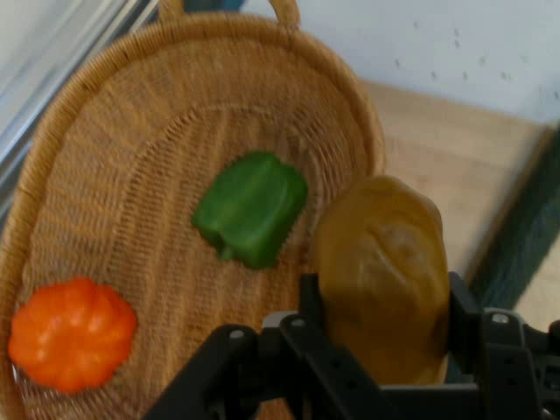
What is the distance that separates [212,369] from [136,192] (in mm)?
354

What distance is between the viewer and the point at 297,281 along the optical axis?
414 mm

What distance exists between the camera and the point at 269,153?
1.273 ft

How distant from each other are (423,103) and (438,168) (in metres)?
0.059

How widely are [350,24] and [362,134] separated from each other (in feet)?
0.567

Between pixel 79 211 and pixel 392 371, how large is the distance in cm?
34.2

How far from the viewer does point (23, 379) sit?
388 millimetres

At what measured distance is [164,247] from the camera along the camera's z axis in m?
0.438

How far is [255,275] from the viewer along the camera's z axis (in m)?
0.421

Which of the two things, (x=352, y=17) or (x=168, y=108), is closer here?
(x=168, y=108)

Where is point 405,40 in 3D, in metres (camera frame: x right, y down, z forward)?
(0.115, -0.156, 0.490)

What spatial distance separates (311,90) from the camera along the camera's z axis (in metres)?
0.430

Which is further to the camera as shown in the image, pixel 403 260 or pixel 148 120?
pixel 148 120

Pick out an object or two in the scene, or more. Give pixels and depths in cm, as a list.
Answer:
- green bell pepper (252, 207): 36.8 cm
- orange pumpkin-shaped vegetable (70, 331): 36.0 cm

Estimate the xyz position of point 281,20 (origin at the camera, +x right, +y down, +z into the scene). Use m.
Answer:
(0.001, -0.138, 0.389)

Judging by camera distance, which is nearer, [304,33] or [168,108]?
[304,33]

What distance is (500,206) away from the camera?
415mm

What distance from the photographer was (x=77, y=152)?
43.4cm
